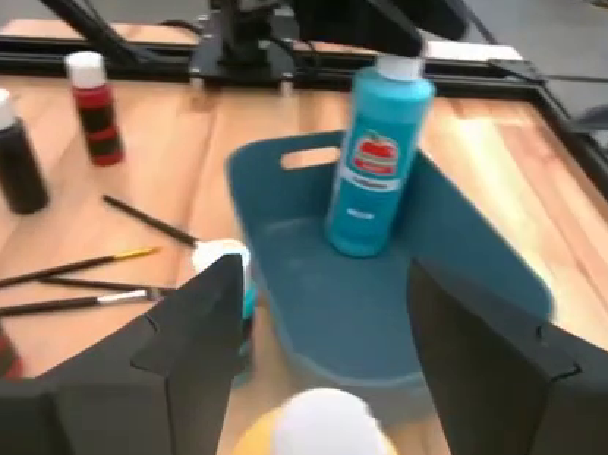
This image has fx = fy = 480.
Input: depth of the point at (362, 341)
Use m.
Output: Close to 0.320 metres.
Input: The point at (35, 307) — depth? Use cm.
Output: 31.7 centimetres, roughly.
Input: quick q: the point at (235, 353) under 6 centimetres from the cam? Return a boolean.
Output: false
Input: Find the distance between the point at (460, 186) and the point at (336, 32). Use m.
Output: About 0.230 metres.
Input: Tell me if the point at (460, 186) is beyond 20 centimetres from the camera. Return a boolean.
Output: true
